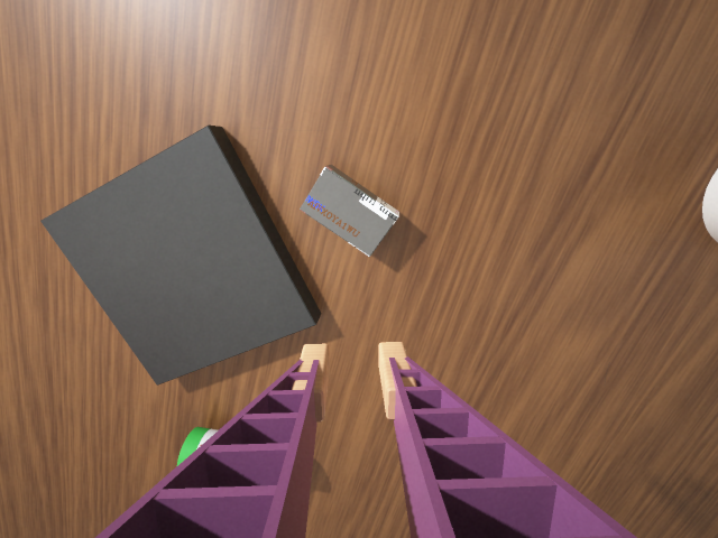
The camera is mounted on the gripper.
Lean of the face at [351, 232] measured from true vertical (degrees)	90
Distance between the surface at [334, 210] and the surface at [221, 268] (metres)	0.109
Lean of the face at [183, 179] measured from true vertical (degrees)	90
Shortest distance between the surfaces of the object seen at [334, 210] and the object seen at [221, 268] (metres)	0.033
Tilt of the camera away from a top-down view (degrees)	20
